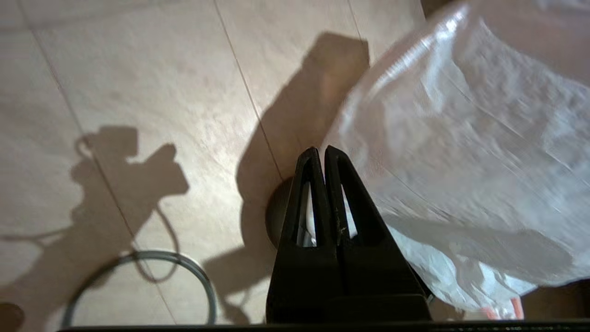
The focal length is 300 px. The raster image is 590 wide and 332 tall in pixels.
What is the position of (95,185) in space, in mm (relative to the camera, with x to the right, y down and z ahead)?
(-355, 22, 543)

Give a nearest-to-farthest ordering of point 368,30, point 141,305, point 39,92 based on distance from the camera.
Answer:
point 39,92 → point 141,305 → point 368,30

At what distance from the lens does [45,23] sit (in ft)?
1.690

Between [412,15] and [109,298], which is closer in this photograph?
[109,298]

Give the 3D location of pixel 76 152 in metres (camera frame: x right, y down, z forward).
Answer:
(-0.380, -0.036, 0.532)

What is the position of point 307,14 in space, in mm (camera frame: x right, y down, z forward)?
(33, -357, 681)

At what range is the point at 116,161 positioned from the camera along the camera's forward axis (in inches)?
21.83

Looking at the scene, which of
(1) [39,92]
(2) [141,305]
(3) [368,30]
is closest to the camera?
(1) [39,92]

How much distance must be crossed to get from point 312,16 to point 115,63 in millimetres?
423

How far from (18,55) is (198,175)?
35.0cm

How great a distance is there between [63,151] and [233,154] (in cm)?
29.5

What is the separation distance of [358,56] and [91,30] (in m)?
0.553

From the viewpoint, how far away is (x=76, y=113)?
1.744ft

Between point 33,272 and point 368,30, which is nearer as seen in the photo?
point 33,272

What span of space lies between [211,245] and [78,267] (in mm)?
230

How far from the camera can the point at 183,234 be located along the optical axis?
596mm

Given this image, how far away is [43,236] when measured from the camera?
20.33 inches

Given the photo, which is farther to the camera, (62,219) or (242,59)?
(242,59)

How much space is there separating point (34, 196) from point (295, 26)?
0.594 meters

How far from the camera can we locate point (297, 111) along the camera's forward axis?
2.217 feet

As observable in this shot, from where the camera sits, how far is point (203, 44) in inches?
23.82

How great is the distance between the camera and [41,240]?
0.516 metres

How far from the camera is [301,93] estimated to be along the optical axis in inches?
26.68
